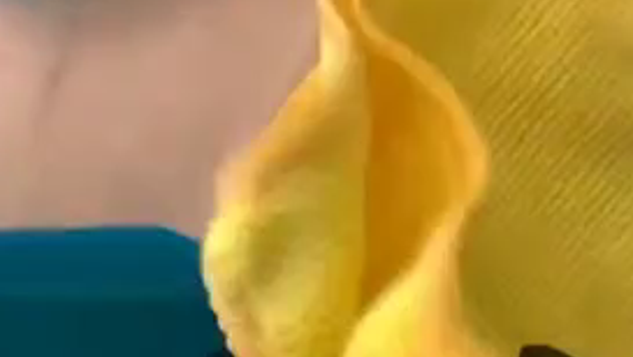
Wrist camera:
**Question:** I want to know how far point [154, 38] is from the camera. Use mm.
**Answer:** 181 mm

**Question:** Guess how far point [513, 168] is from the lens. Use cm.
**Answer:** 14.2 cm

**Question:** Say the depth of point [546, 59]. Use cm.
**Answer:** 14.4 cm

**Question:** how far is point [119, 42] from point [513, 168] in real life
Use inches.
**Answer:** 3.9 in

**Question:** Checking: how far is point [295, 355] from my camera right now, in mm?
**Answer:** 94 mm

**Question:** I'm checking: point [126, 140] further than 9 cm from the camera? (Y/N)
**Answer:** Y

